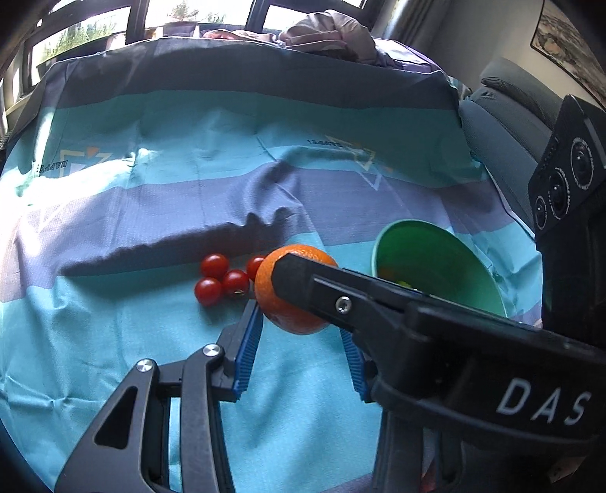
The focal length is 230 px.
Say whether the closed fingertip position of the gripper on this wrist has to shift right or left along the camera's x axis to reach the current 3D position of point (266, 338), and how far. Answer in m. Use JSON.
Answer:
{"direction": "left", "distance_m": 0.035}

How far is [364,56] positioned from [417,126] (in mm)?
245

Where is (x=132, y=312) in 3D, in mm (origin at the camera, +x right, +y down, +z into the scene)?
(-166, 62, 174)

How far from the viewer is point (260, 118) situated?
1.423 feet

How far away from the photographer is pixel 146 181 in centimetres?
27.2

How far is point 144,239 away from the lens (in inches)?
7.64

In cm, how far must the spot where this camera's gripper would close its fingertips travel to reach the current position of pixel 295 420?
11.1

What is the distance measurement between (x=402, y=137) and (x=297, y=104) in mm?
299

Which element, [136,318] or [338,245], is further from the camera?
[338,245]

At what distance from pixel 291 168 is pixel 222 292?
9.49 inches

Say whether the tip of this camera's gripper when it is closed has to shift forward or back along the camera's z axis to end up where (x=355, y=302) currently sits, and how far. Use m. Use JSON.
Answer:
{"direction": "back", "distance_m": 0.070}

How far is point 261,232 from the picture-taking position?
0.811ft

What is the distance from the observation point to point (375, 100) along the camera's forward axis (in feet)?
1.640

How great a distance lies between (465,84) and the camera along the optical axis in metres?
0.763

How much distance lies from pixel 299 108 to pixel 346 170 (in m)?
0.208

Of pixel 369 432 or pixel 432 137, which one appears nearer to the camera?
pixel 369 432

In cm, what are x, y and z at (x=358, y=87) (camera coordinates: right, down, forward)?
(13.6, -40.4, 47.0)

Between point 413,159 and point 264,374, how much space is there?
61.8 centimetres

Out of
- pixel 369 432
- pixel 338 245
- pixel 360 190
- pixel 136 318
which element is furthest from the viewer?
pixel 360 190

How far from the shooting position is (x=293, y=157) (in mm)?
378

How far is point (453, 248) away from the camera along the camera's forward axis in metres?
0.262

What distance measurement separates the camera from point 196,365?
6.6cm

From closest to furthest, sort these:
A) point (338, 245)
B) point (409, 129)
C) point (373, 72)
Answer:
point (338, 245)
point (373, 72)
point (409, 129)

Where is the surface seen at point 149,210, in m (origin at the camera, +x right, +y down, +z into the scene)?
(-0.194, -0.047, 0.243)

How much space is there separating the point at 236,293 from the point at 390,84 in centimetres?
59.2

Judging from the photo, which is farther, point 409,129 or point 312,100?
point 409,129

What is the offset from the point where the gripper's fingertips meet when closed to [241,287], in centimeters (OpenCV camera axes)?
(-5.8, 0.2, 7.9)
